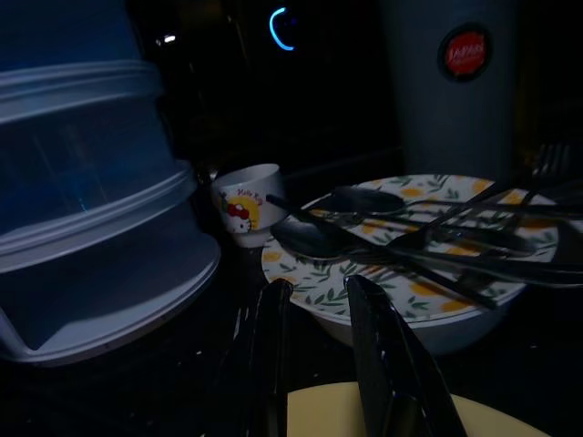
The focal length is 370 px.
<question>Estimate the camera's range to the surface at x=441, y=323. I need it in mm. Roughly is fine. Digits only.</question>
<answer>180</answer>
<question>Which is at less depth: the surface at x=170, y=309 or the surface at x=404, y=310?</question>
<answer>surface at x=404, y=310</answer>
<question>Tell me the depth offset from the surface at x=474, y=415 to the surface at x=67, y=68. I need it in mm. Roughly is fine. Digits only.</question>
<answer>102</answer>
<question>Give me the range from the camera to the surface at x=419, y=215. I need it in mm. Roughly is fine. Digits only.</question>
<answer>269</answer>
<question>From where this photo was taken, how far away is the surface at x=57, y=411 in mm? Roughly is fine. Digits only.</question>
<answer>256</answer>
